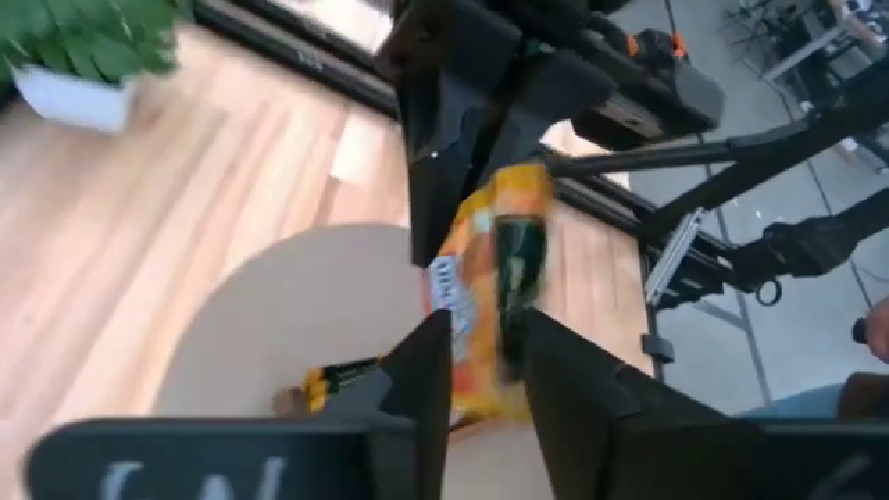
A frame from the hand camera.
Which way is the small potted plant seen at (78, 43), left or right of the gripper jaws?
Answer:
left
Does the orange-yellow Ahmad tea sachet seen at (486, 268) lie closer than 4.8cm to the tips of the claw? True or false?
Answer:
true
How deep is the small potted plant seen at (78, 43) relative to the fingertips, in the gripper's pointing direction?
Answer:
22.1cm
